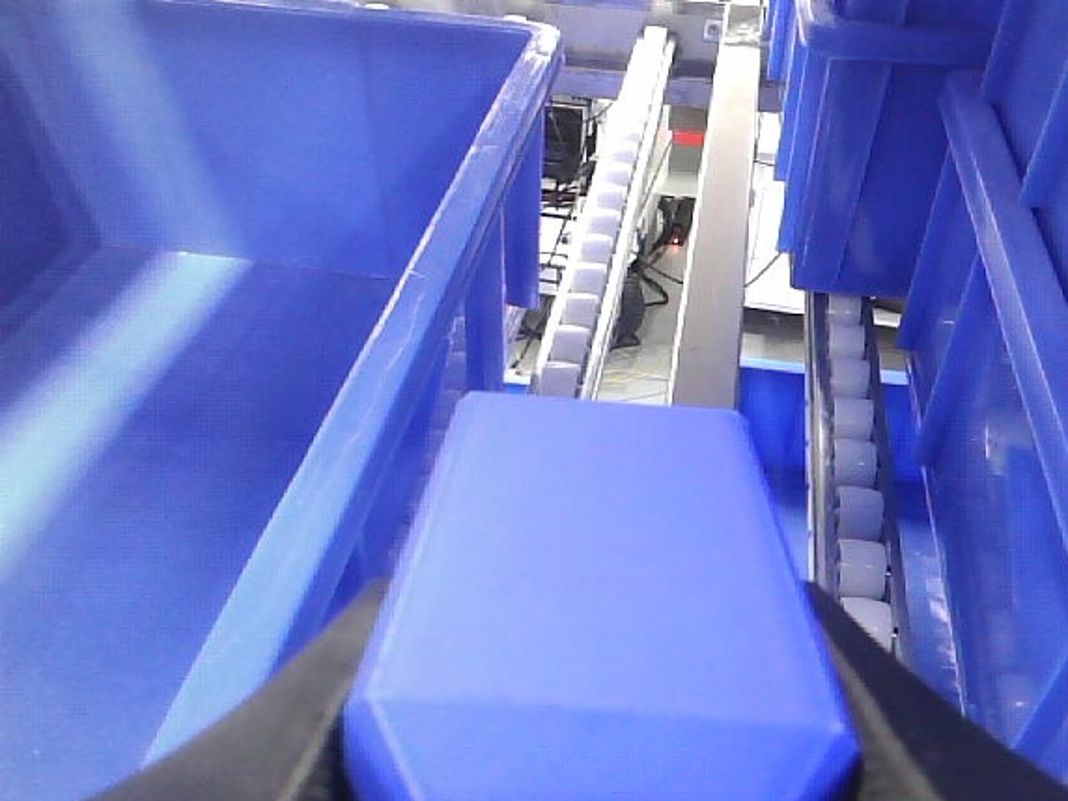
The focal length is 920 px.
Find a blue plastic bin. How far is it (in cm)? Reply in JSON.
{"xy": [600, 710], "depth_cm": 7.6}
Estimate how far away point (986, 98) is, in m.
0.449
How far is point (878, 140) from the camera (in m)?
0.519
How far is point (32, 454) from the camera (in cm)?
47.7
